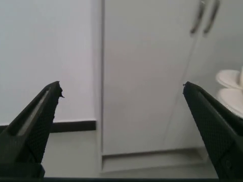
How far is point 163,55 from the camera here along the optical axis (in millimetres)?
494

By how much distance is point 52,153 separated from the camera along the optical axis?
818 mm

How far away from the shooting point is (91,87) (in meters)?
0.82

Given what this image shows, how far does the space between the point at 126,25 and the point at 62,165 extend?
0.71m

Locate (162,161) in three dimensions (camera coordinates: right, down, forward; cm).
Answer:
(20.9, 36.3, 85.2)

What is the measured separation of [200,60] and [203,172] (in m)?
0.61

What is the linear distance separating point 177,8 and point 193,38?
0.10m

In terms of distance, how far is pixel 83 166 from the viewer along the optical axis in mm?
786

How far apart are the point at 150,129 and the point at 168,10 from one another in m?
0.43

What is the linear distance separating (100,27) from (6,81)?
1.918 ft

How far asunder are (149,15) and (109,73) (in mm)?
185

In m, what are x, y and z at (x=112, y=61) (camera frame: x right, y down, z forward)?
(-0.027, -0.083, 0.464)

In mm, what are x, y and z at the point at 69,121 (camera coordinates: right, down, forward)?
(-297, 171, 908)

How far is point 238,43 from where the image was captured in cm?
53.2

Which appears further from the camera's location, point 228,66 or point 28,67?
point 28,67

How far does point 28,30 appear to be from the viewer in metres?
0.64

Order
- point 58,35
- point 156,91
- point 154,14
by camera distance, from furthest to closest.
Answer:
point 58,35, point 156,91, point 154,14

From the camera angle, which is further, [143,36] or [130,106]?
[130,106]

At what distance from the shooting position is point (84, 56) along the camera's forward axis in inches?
29.10

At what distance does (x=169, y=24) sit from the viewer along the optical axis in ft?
1.48

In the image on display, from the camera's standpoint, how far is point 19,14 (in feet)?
1.99

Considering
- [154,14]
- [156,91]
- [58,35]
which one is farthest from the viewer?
[58,35]

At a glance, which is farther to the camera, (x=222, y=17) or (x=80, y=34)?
(x=80, y=34)
